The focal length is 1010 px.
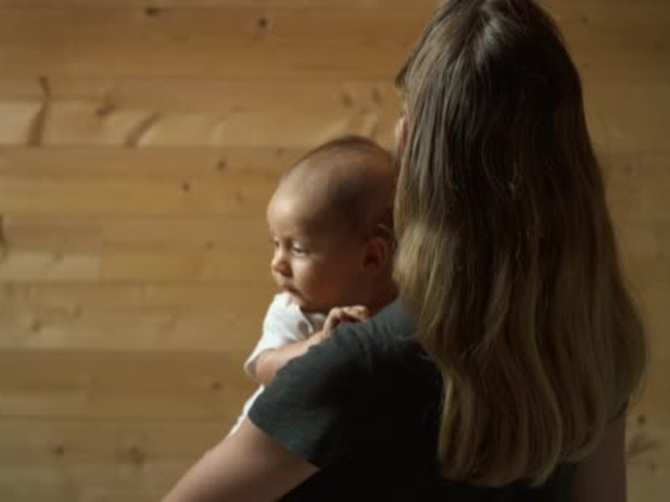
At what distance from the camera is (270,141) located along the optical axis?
7.87ft

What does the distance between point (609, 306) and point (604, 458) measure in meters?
0.25

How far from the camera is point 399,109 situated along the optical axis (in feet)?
7.87

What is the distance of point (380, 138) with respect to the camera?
241cm

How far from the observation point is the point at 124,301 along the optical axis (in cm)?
243

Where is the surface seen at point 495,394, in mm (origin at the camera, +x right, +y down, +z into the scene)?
(151, 136, 963)

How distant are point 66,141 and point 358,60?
720 millimetres

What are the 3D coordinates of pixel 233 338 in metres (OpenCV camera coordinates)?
(-0.25, 0.21, 2.44)

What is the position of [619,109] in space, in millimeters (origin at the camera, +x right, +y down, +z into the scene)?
(677, -339, 2439)

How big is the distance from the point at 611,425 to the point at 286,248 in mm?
502

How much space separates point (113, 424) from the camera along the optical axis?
246 centimetres

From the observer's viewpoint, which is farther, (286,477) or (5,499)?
(5,499)

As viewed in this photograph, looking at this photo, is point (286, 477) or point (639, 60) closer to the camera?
point (286, 477)

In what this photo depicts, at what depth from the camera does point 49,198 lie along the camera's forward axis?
2.41 metres

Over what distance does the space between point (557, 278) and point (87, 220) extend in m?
1.67

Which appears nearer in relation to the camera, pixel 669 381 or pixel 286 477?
pixel 286 477

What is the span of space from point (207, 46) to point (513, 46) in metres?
1.55

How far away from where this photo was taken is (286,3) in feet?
7.77

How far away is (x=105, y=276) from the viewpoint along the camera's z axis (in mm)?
2425

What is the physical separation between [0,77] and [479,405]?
1786 millimetres

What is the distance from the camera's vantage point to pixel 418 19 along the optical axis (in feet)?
7.81
